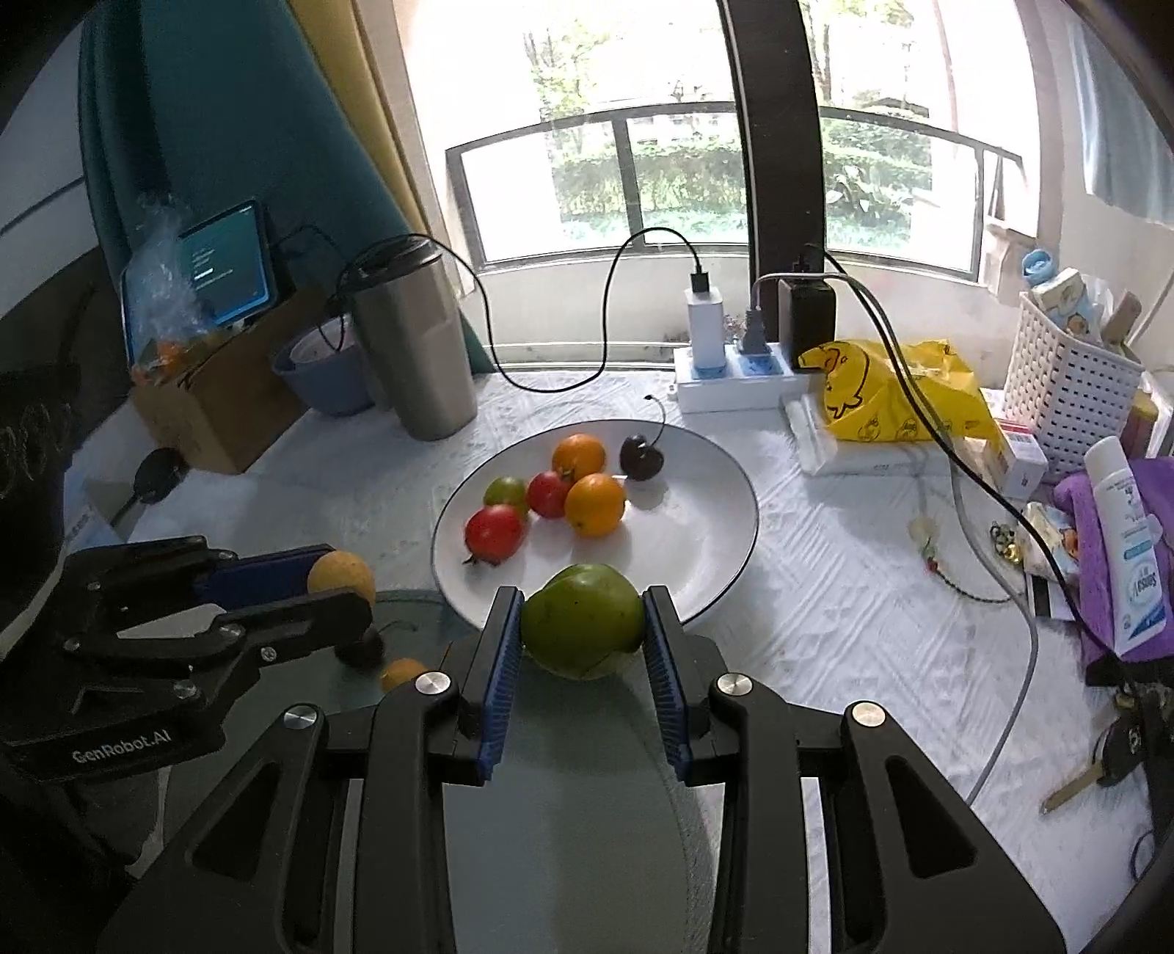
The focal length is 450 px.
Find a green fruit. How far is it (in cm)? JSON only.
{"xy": [585, 617], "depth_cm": 10.5}
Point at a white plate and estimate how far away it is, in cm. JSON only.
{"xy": [687, 534], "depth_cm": 24.5}
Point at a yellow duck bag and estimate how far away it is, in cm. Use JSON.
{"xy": [866, 405], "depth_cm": 23.2}
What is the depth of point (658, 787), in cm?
15.0
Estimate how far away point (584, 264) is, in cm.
173.8
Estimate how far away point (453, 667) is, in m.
0.085
